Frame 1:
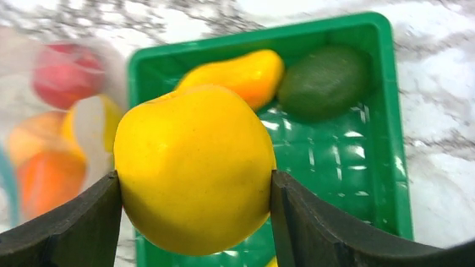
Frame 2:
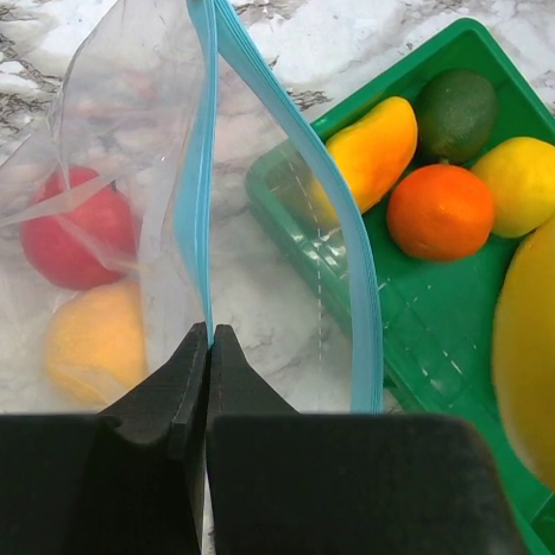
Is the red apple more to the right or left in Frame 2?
left
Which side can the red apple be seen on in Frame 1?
left
